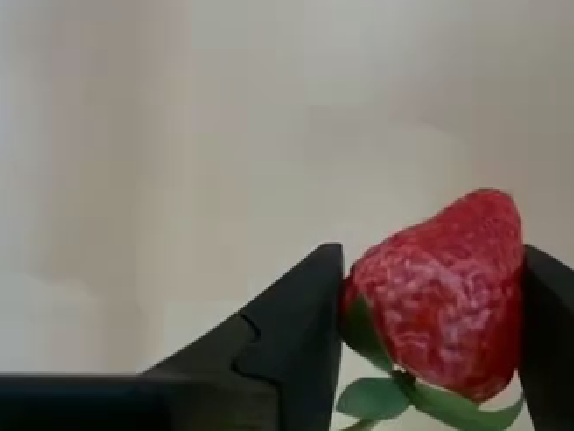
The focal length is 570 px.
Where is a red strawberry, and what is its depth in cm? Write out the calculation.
Pixel: (436, 279)
Edges: (415, 227), (503, 388)
Apparent size = √((503 - 415)² + (388 - 227)²) = 183 px
Actual size ≈ 2.9 cm
Distance from the camera = focal length · actual size / apparent size = 570 · 2.9 / 183 = 9.0 cm
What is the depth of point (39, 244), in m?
0.19
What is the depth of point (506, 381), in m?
0.09
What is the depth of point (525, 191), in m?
0.16
